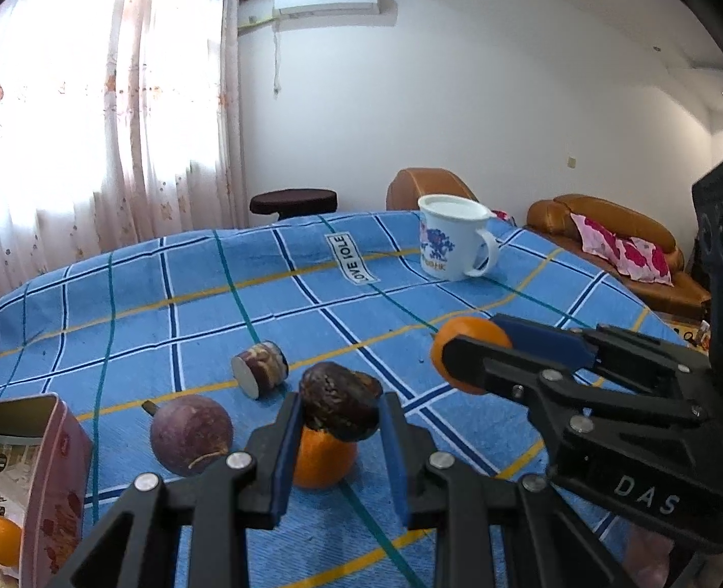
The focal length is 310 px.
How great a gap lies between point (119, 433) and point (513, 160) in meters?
2.86

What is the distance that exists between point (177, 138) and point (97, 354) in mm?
1739

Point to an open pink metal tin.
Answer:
(19, 503)

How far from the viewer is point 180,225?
1.53 meters

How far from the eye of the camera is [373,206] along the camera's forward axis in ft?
8.11

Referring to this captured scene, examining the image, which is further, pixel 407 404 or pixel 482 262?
pixel 482 262

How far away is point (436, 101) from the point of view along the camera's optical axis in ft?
6.86

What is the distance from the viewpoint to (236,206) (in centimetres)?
222.3

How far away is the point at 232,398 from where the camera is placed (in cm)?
20.4

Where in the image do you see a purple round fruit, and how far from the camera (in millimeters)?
[191, 435], 128 millimeters

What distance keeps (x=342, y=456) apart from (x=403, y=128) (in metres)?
2.52

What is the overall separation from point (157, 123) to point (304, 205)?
108.9 cm

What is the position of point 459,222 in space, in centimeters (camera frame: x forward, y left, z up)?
(36.0, -11.9, 8.8)

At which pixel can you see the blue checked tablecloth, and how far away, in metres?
[197, 301], 0.324 metres

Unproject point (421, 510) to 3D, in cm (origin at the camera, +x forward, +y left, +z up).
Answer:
(6.2, -1.6, -5.2)

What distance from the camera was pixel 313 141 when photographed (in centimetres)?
225.6

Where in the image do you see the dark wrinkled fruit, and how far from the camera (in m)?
(337,402), 0.112 m

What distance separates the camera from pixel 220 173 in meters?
1.90

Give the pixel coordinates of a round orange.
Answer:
(323, 462)

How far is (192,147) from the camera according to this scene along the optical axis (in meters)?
1.63

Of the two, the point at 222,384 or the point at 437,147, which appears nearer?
the point at 222,384

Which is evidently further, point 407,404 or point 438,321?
point 438,321
